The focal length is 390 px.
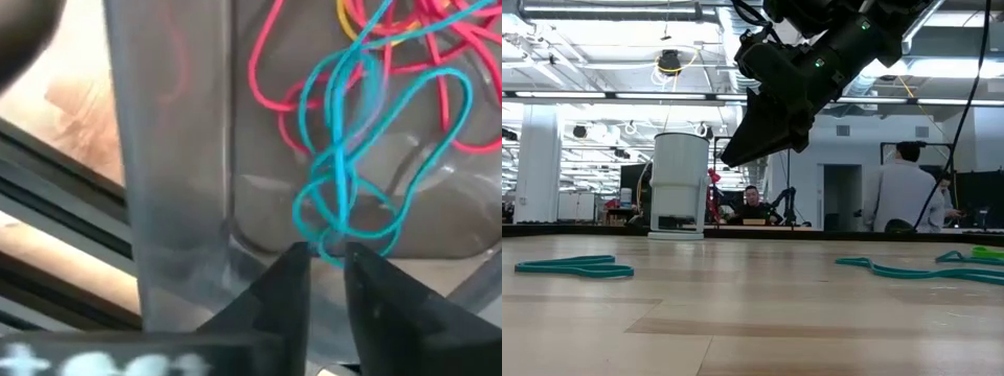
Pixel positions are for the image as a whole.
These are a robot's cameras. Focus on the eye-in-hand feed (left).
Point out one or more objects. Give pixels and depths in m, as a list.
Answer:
- bin (388, 207): 0.154 m

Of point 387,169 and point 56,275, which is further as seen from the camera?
point 56,275

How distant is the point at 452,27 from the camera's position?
0.395 feet

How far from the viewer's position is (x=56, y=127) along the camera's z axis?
146mm

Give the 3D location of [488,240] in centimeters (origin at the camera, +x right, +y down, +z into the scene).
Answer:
(10.4, 2.3, 15.9)

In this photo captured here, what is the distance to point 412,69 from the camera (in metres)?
0.129

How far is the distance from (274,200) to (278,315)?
0.299 feet

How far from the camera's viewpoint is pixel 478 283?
0.546 ft

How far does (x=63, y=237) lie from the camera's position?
14.3 cm

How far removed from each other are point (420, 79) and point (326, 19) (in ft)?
0.129

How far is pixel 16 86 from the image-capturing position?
0.140 metres

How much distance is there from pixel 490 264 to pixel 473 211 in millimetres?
30

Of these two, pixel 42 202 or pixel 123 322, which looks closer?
pixel 42 202

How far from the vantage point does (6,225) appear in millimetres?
162

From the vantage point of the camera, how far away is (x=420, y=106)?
0.135 metres

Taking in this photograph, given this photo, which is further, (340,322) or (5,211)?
(340,322)

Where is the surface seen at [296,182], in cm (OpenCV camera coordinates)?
(1.8, -0.2, 15.1)

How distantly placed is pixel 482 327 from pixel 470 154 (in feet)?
0.343
